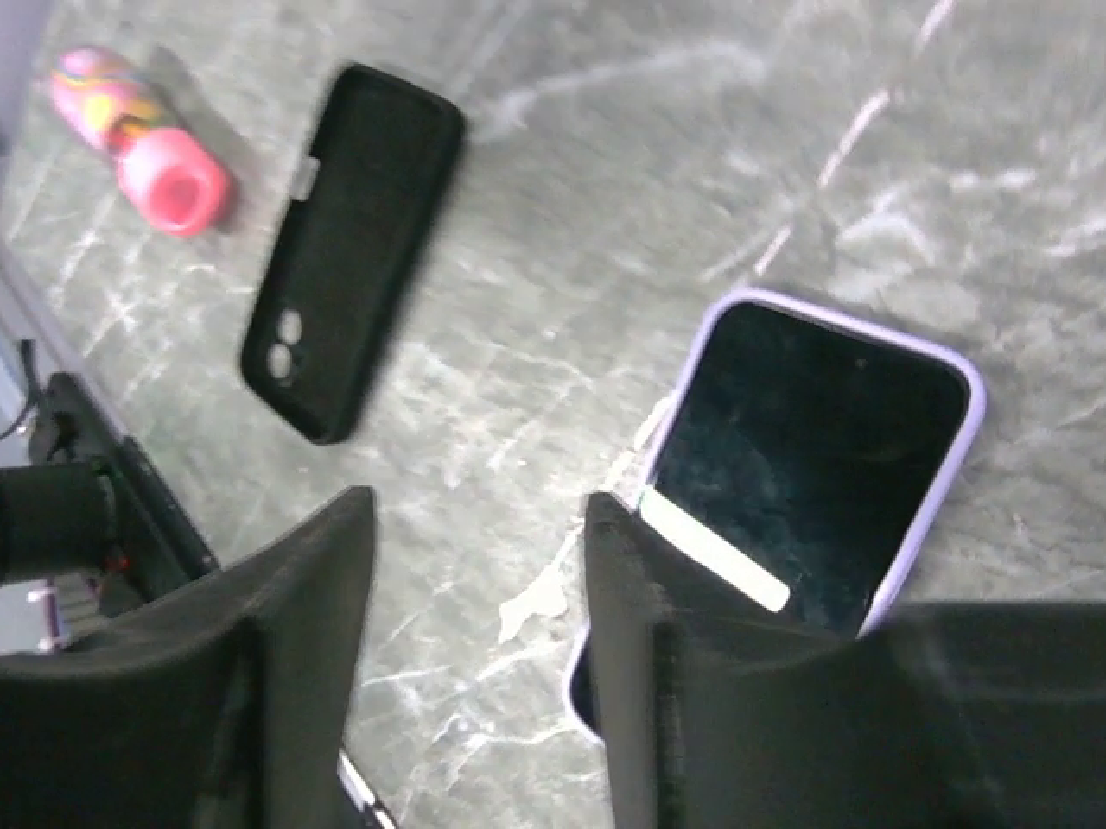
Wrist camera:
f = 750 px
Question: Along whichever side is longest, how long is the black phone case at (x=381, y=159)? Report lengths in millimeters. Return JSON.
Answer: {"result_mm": 154}

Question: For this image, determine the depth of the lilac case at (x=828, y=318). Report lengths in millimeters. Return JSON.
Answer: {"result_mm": 199}

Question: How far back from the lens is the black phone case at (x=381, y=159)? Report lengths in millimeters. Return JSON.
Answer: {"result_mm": 307}

